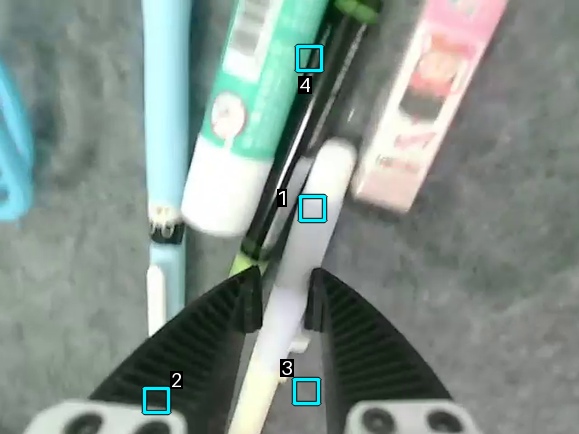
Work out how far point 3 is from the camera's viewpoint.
about 15.5 cm
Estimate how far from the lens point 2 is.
about 7.9 cm
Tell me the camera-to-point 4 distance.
about 9.5 cm
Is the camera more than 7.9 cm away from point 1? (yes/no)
yes
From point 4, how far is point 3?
about 11.9 cm
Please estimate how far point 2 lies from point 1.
about 6.0 cm
